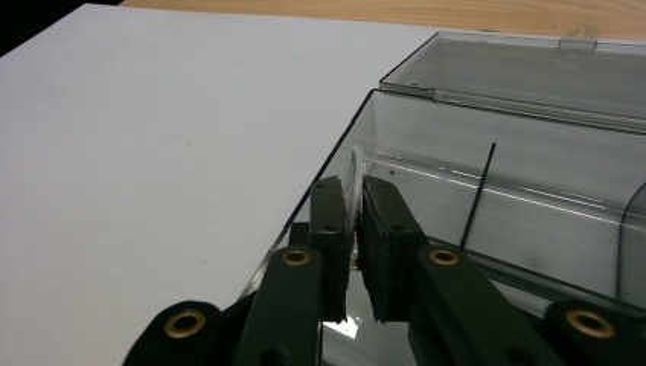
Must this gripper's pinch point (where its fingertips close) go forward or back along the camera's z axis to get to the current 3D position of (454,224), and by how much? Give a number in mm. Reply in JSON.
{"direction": "forward", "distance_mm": 50}

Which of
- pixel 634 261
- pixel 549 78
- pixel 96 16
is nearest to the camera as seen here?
pixel 634 261

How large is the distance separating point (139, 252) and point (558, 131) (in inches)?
8.79

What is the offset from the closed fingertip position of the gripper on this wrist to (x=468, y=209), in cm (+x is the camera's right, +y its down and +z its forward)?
(6.5, 0.5, 5.3)

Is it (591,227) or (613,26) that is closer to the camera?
(591,227)

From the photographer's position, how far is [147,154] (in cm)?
24.6

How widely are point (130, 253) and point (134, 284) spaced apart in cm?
2.2

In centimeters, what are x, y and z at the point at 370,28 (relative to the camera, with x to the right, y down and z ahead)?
(4.4, -13.7, 29.0)

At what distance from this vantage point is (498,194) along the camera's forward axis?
16.6 cm

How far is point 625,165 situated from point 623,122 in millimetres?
20

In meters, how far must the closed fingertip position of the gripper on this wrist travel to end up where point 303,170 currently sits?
0.097

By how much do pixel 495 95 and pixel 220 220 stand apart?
189mm

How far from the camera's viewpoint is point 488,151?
0.543ft

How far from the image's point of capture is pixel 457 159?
6.98 inches

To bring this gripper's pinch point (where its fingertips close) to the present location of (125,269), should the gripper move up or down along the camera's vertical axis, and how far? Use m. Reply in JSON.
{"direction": "down", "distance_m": 0.040}

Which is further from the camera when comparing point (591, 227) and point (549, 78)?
point (549, 78)

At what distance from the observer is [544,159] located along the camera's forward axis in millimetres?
154

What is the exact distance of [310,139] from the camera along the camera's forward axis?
221 millimetres

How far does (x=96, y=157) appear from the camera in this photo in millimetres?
255

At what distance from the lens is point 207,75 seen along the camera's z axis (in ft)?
0.975

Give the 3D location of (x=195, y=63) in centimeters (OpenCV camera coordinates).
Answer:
(-12.1, -11.6, 31.5)

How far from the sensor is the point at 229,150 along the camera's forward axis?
230 millimetres

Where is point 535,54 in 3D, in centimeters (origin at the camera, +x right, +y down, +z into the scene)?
(14.8, -9.0, 22.7)

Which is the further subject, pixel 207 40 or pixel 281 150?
pixel 207 40

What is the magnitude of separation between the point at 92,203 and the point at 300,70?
0.598ft

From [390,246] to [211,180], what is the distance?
167mm

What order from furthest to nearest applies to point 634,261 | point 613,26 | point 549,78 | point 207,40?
point 207,40 > point 613,26 > point 549,78 > point 634,261
